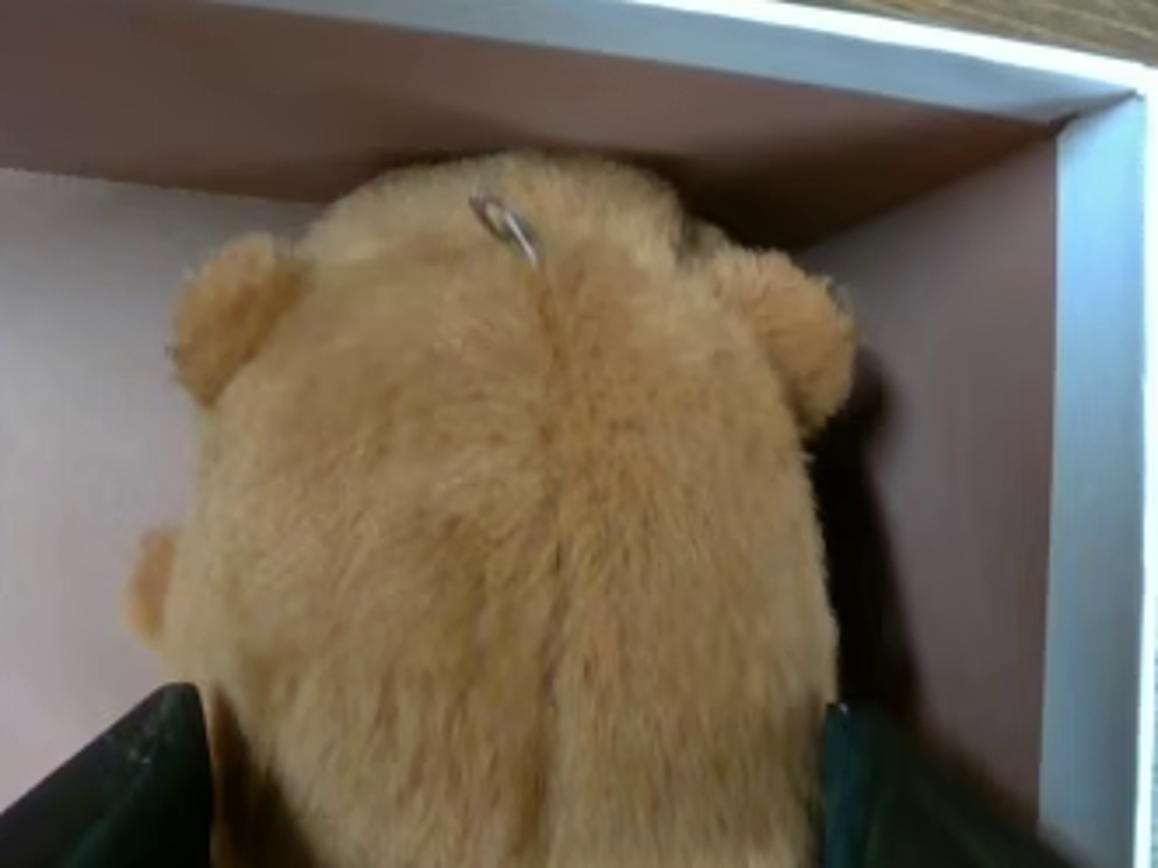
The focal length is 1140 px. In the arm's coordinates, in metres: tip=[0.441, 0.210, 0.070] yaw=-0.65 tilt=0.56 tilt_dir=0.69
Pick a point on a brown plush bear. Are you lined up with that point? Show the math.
Brown plush bear: at (516, 572)
Going straight down, the gripper lands at: (533, 741)
Gap right in the picture ~ -0.002 m
Gap up in the picture ~ 0.015 m
Picture right, in the arm's axes = (cos(yaw), sin(yaw)) = (cos(-0.65), sin(-0.65)) = (0.796, -0.605)
Picture up, in the arm's axes = (-sin(yaw), cos(yaw)) = (0.605, 0.796)
Move = gap right * picture right + gap up * picture up = -0.002 * (0.796, -0.605) + 0.015 * (0.605, 0.796) = (0.007, 0.013) m
New position = tip + move = (0.441, 0.210) + (0.007, 0.013) = (0.448, 0.223) m
Length of the move = sqrt(0.007**2 + 0.013**2) = 0.015 m
Lined up (within 0.02 m)? 0.015 < 0.02, so yes
